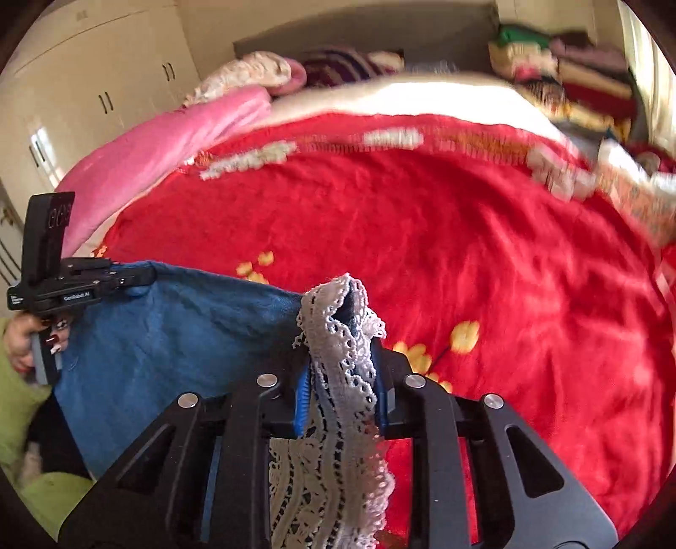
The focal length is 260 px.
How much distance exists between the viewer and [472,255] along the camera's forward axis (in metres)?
0.163

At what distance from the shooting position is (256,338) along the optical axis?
0.153 meters

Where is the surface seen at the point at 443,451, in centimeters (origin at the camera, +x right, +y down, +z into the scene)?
(2.5, 4.3, 4.7)

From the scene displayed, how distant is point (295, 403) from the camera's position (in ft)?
0.230

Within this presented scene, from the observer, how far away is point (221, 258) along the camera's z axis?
0.244 metres

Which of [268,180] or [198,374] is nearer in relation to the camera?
[198,374]

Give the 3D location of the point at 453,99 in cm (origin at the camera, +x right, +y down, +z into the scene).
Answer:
(33.0, -48.6, 56.8)

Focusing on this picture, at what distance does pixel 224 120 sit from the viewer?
747 millimetres

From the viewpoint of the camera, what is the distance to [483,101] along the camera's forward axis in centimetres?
53.0

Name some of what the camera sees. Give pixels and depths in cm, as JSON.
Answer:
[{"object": "pink blanket", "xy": [161, 161], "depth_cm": 63.3}, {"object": "red bedspread", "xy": [423, 232], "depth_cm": 20.8}]

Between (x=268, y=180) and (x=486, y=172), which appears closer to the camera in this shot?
(x=486, y=172)

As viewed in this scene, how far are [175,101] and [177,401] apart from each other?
3.051 m

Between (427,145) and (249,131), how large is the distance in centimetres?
50.3

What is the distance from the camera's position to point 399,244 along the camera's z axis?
205 mm

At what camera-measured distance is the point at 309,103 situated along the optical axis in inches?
34.19

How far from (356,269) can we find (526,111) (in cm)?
71.1

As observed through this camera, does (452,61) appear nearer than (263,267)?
No

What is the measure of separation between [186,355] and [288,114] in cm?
88.7
